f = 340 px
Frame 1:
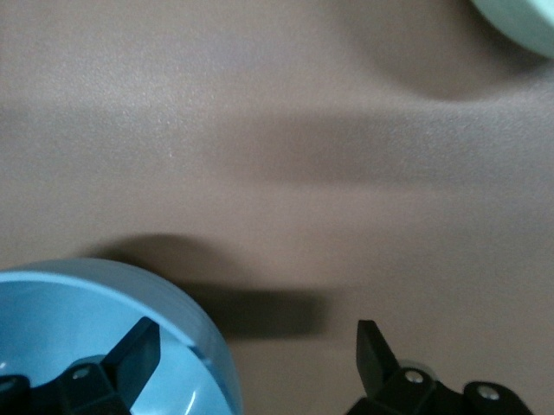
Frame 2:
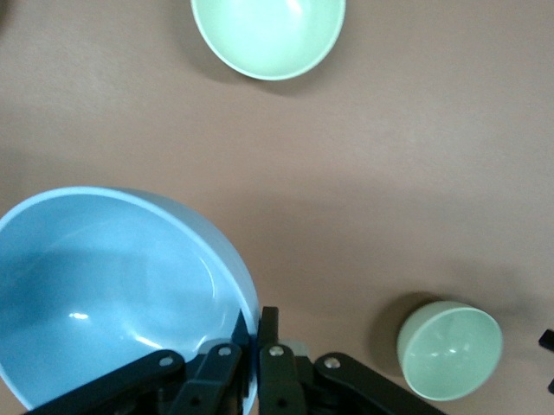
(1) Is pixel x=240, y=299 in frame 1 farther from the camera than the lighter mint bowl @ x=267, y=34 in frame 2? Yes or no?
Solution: No
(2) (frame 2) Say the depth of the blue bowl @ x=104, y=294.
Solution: 18.1 cm
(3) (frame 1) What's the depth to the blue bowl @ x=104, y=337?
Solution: 16.7 cm
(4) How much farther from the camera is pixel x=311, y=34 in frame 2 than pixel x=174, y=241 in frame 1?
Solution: 16.9 cm
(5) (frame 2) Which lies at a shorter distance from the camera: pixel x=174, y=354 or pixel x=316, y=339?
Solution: Pixel x=174, y=354
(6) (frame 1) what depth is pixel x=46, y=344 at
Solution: 16.4 cm
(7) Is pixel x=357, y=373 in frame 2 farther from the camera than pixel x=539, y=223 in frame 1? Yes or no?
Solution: No
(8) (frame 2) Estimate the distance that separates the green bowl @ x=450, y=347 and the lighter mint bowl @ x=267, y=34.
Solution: 45.9 cm
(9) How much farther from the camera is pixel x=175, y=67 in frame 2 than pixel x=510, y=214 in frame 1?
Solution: 18.8 cm
